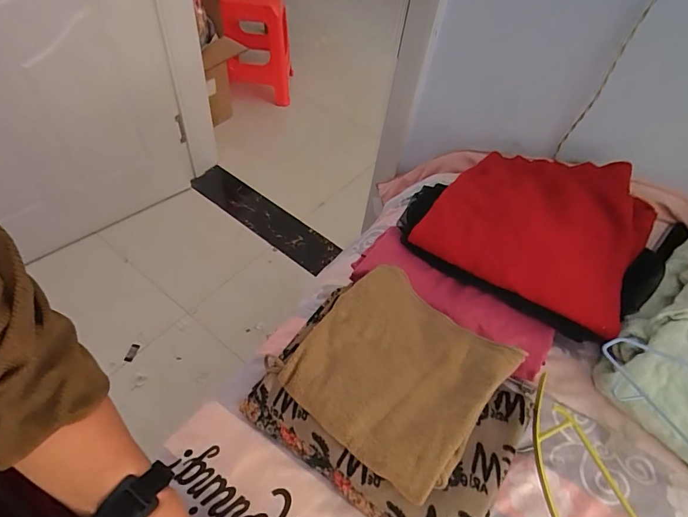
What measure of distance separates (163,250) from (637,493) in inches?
56.44

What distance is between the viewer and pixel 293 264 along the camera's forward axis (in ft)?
4.87

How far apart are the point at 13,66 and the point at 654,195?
1.65 m

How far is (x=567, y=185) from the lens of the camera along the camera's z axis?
2.092 ft

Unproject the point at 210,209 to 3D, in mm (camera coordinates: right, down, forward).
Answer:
(-503, -185, 1572)

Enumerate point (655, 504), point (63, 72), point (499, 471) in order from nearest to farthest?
1. point (499, 471)
2. point (655, 504)
3. point (63, 72)

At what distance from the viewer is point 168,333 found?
1325mm

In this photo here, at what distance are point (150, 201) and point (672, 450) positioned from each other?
1525 mm

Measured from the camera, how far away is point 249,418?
0.50 metres

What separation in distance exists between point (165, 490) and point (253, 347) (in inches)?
39.12

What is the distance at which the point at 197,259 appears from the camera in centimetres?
149.8

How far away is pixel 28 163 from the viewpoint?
1334 millimetres

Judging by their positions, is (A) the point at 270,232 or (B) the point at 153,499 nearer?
(B) the point at 153,499

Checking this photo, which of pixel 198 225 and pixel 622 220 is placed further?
pixel 198 225

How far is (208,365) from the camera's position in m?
1.28

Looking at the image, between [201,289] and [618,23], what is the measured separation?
1305 millimetres

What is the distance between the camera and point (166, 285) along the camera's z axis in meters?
1.45

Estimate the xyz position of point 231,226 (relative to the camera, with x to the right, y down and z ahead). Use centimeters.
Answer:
(-41.7, -11.9, 155.3)

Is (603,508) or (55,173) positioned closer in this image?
(603,508)

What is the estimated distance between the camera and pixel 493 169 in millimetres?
700

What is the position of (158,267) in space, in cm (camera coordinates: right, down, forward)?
(-66.2, 3.3, 148.7)

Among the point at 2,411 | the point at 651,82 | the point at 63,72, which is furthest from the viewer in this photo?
the point at 63,72

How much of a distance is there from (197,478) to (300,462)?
0.380ft
